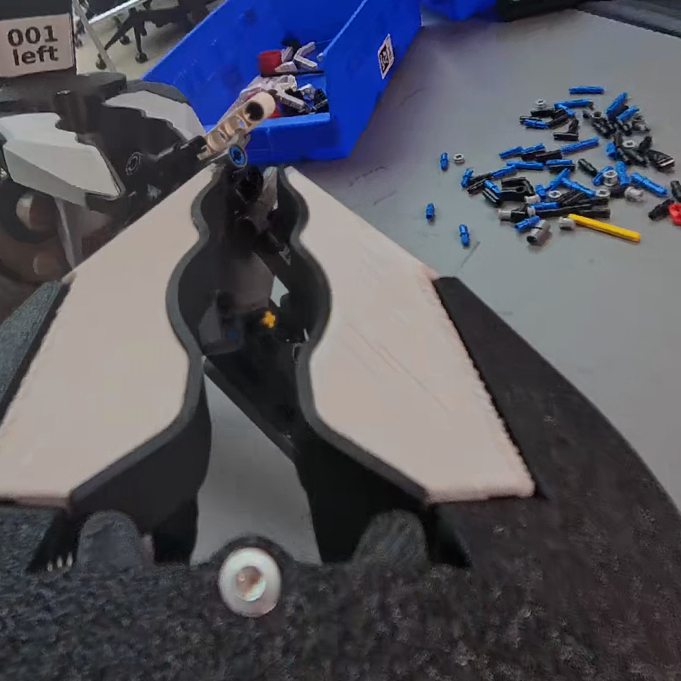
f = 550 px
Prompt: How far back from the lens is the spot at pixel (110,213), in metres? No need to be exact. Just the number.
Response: 0.16

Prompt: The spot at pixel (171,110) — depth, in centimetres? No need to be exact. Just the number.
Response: 20

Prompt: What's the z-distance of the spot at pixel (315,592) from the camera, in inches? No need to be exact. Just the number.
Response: 2

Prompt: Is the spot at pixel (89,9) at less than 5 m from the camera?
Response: Yes.

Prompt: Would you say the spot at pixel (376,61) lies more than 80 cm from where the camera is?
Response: No.

